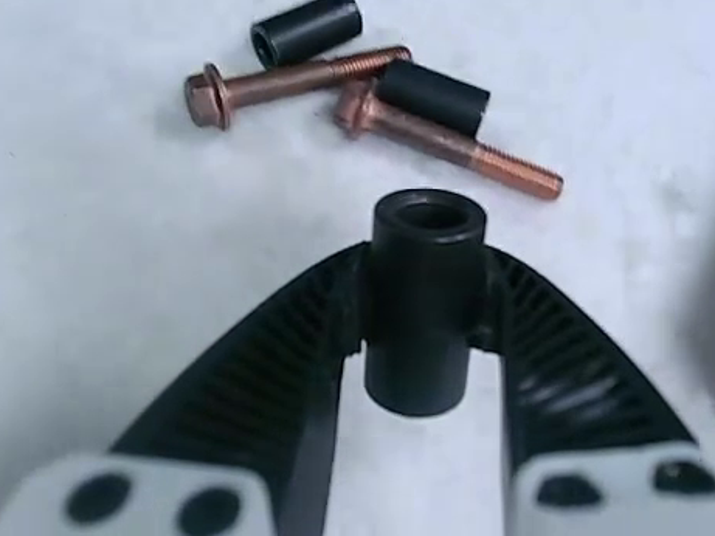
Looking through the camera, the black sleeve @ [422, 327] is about 4.7 in away.
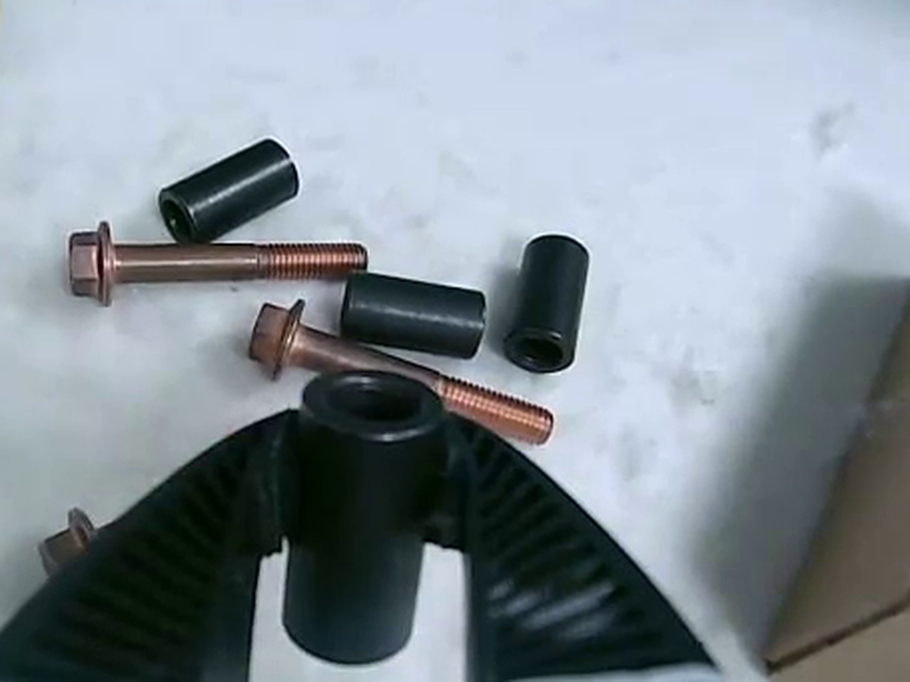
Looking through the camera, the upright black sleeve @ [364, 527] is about 4.9 in away.
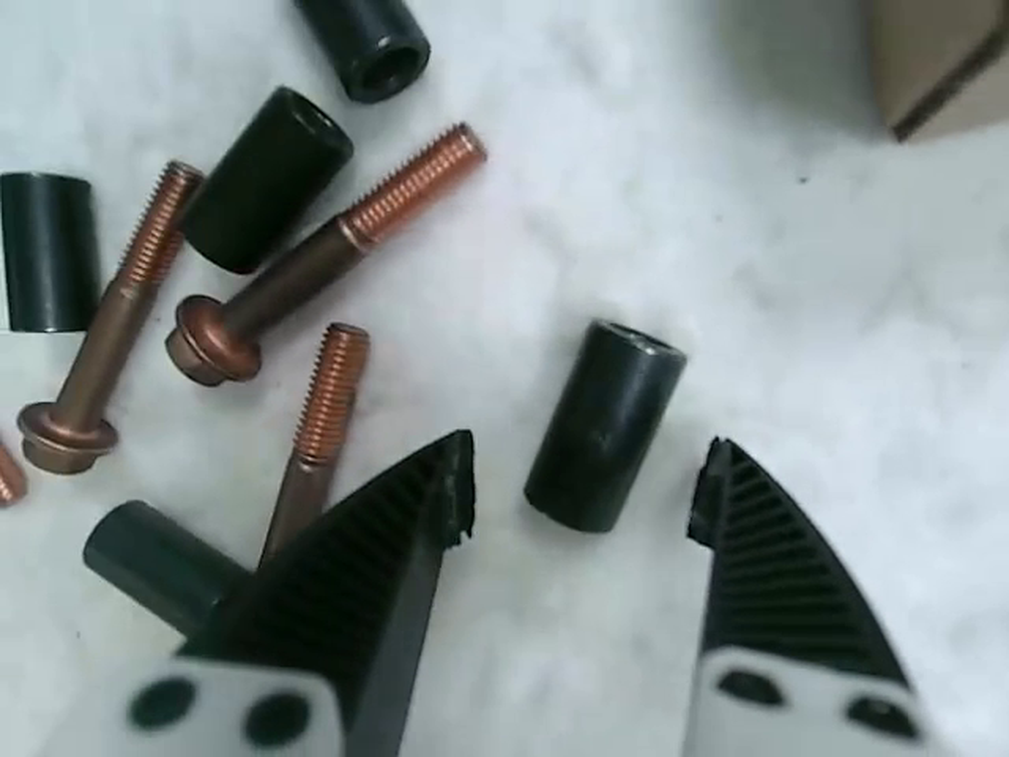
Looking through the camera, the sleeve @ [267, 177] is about 5.1 in away.
